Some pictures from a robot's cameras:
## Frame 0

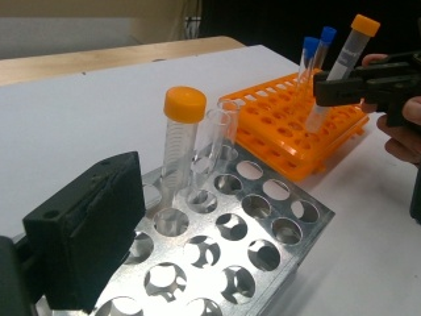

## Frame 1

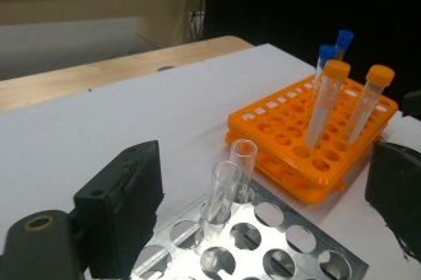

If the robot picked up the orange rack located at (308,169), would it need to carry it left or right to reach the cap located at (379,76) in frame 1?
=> right
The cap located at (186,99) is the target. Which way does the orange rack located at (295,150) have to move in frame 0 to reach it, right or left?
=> left
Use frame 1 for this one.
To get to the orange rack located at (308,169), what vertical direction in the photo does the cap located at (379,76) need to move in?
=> down
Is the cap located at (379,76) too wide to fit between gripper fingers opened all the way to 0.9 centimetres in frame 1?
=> yes
